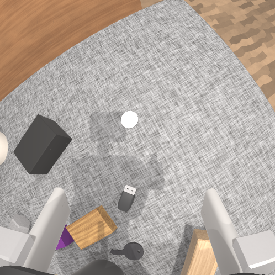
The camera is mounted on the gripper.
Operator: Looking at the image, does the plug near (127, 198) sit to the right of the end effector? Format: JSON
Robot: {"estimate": false}
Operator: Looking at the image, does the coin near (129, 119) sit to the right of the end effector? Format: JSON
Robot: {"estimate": false}
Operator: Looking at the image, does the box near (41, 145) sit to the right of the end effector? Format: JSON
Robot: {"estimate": false}
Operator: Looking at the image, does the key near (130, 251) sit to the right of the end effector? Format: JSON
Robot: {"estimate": false}
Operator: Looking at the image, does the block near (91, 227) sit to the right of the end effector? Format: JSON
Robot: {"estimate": false}
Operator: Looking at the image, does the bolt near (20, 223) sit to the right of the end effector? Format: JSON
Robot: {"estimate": false}
